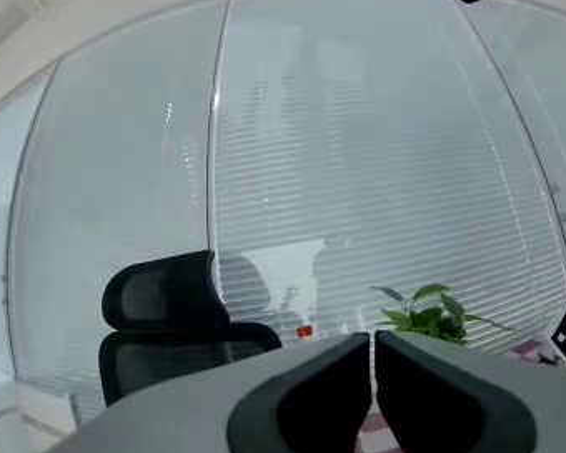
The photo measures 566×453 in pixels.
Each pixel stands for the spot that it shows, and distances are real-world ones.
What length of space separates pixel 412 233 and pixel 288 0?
1135 mm

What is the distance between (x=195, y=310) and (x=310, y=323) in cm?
28.1

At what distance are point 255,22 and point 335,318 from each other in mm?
1156

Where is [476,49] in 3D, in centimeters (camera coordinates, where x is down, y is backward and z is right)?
(-77.1, -69.1, 74.6)

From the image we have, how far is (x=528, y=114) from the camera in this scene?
594 mm

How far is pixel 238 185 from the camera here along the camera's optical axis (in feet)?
2.501

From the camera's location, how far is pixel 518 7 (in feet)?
2.256

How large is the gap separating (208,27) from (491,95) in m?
1.202

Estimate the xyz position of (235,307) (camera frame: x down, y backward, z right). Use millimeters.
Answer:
(216, -697, -134)

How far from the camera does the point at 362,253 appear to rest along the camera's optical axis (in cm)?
64.8

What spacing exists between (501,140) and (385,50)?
0.555 metres

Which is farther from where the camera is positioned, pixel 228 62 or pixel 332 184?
pixel 228 62

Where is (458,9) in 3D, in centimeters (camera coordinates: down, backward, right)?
(-106.9, -75.2, 73.7)

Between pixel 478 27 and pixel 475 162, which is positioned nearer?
pixel 475 162

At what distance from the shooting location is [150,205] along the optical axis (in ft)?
2.655

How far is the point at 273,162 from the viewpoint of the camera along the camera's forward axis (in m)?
0.754

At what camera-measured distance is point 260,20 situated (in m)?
0.912

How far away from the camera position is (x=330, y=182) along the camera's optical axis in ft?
2.315

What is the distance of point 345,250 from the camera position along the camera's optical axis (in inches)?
25.98

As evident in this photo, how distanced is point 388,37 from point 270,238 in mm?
883
